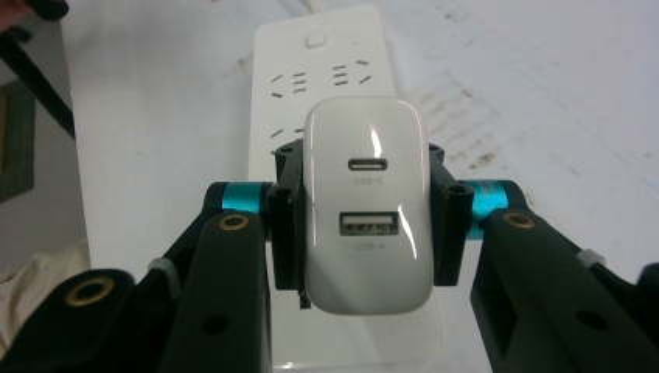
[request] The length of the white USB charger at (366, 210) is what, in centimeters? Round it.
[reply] Approx. 6 centimeters.
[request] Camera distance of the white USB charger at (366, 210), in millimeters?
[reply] Approx. 91 millimeters.
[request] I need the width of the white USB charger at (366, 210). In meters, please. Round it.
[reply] Approx. 0.03 meters.
